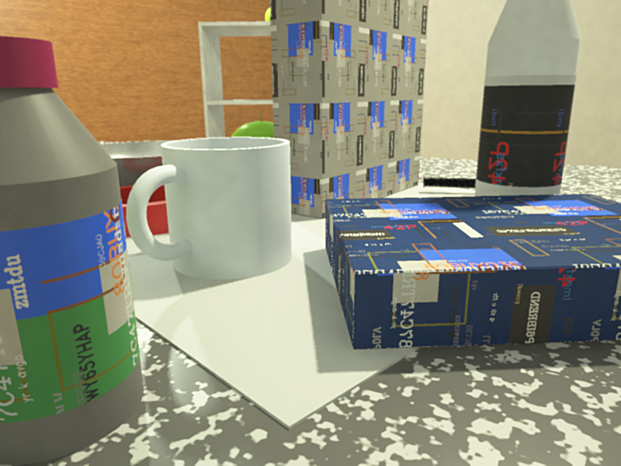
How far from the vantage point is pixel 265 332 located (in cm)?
22.1

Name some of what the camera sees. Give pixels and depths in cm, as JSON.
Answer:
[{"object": "box", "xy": [476, 269], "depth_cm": 19.7}]

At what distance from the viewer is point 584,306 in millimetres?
204

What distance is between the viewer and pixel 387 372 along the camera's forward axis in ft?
0.625

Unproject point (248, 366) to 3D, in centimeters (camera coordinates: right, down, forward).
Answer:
(-2.5, 5.3, 19.4)

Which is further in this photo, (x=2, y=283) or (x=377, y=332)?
(x=377, y=332)

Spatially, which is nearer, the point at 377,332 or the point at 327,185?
the point at 377,332

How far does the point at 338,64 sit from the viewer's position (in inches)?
15.72

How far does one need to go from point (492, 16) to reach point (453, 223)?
3.150 m

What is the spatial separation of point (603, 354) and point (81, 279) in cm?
20.3

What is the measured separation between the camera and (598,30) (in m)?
2.568

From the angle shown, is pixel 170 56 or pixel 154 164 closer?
pixel 154 164

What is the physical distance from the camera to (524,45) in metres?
0.317

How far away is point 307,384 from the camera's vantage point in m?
0.181

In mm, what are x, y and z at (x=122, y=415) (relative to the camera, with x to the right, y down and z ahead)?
(-63, 61, 161)

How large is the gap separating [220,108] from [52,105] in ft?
5.905

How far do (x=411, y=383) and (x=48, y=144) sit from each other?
5.77 inches

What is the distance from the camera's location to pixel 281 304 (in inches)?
9.85
